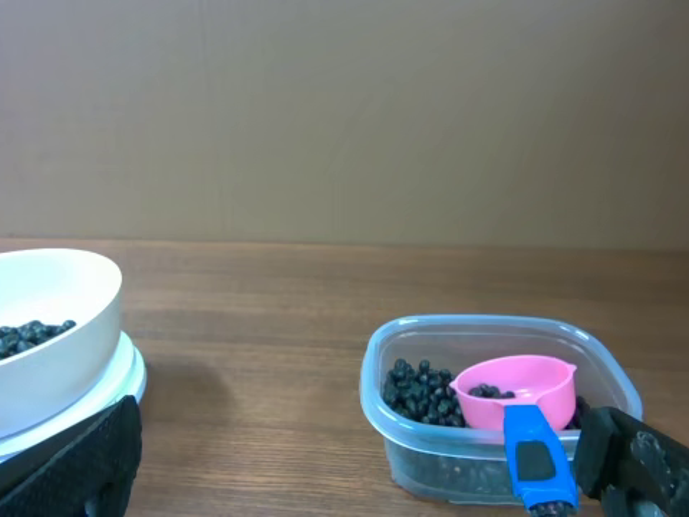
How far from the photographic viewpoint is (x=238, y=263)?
23.25 inches

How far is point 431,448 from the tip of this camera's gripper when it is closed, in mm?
162

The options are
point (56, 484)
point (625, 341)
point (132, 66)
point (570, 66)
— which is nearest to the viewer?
point (56, 484)

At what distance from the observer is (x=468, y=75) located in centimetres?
53.3

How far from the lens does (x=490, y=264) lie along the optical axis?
575mm

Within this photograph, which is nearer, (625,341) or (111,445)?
(111,445)

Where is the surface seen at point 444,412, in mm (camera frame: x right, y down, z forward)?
(64, 99, 295)

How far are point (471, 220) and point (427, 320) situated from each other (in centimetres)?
31.4

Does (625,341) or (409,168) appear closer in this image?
(625,341)

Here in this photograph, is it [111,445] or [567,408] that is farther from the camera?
[567,408]

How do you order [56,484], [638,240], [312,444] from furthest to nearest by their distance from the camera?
[638,240]
[312,444]
[56,484]

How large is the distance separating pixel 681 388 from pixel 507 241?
0.291 m

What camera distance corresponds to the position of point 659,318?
46.0 centimetres

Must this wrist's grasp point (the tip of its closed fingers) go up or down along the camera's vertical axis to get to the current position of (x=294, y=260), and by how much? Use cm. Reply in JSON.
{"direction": "up", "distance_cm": 3.2}

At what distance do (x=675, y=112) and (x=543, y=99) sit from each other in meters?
0.159

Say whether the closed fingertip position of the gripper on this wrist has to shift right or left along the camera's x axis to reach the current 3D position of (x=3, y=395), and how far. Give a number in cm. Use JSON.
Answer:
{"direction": "left", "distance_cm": 19.1}

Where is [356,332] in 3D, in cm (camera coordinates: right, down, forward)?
(1.2, 7.1, 45.1)

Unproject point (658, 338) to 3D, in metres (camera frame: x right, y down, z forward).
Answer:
(0.301, 0.077, 0.430)

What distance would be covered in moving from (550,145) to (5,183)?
28.27 inches

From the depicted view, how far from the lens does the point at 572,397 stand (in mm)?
269

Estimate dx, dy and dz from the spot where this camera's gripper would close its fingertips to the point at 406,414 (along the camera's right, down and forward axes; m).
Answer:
(0.036, 0.065, 0.202)

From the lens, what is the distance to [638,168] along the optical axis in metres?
0.562

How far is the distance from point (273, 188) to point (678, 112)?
19.81 inches

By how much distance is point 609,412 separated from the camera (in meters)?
0.087

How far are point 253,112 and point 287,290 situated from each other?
225mm

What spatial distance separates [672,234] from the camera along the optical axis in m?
0.595

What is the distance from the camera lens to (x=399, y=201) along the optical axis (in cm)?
60.9
